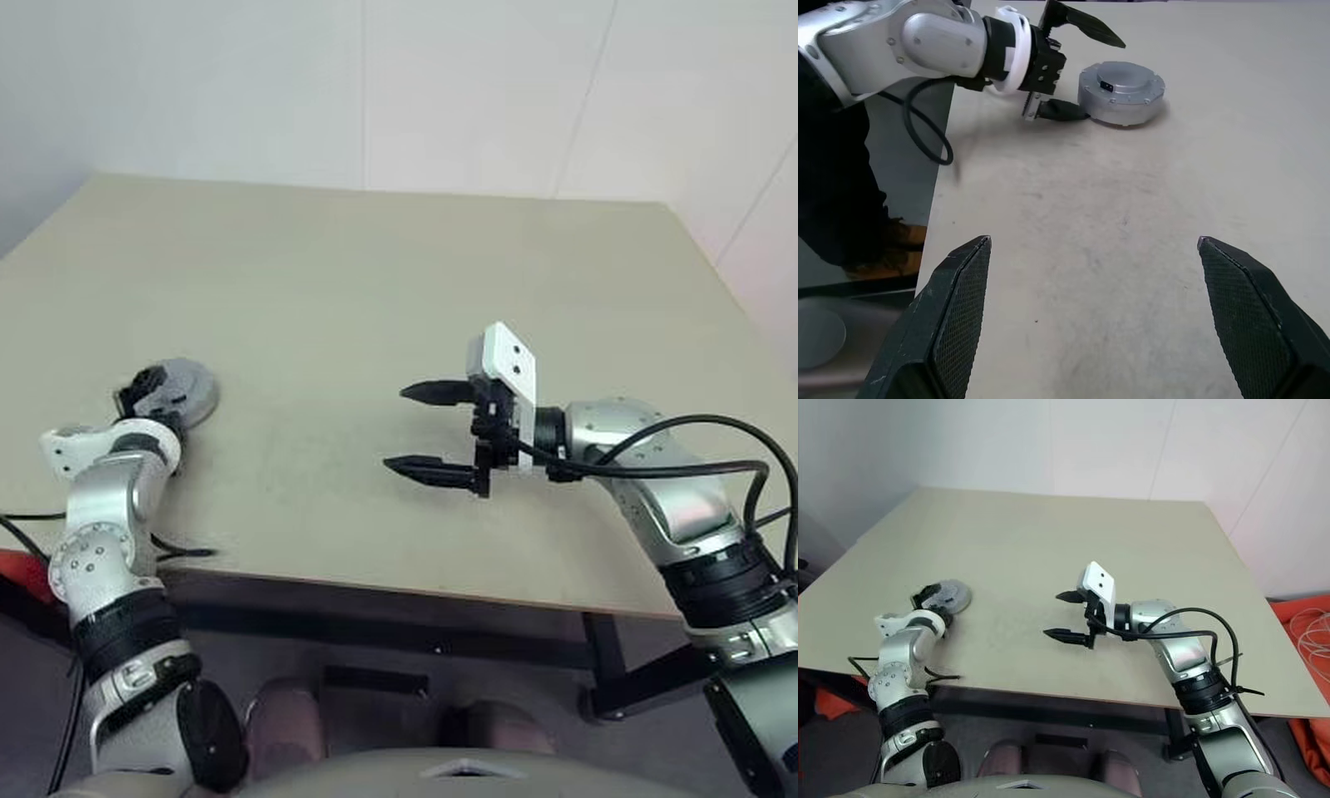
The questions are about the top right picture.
Need depth of the motor housing at column 1121, row 102 from the camera. Give it in centimeters. Answer in a sentence.
Answer:
In this image, the depth of the motor housing at column 1121, row 102 is roughly 32.7 cm.
How wide is the motor housing at column 1121, row 102 where the fingers would close on it (centimeters)? Answer in a sentence.
Answer:
The motor housing at column 1121, row 102 is roughly 8.8 cm across.
Edge to edge, how wide is the lid at column 1128, row 78 (centimeters)? Answer in a sentence.
Answer:
To grasp the lid at column 1128, row 78, the gripper must open about 8.9 cm.
